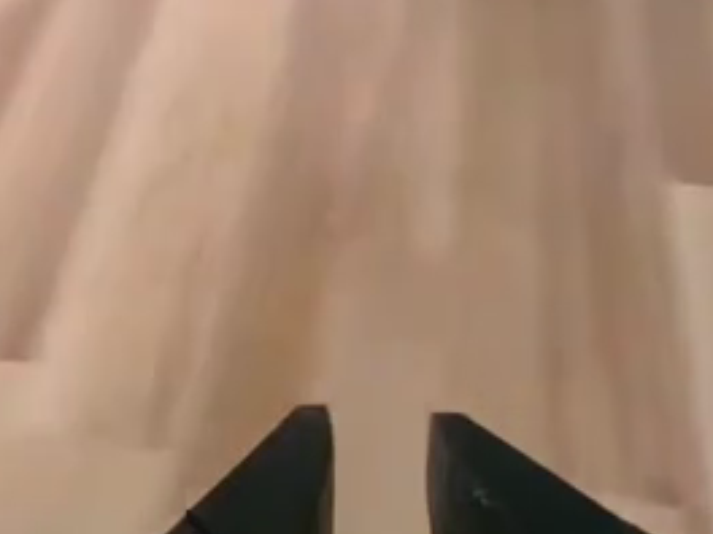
Q: How far back from the spot at pixel 47,373 is the spot at pixel 538,271 along the optical axis?
A: Approx. 54 mm
Q: How far back from the spot at pixel 484,470 is the spot at pixel 573,308 along the optical axis?
A: Approx. 237 mm
Q: What is the distance between the camera and the spot at pixel 673,354?
A: Approx. 317 mm
Q: How far off is the spot at pixel 260,219 from the spot at pixel 47,373?
A: Approx. 96 mm
Q: If I drew a straight line from the spot at pixel 538,271 to the spot at pixel 484,470, how long would it be?
A: Approx. 252 mm
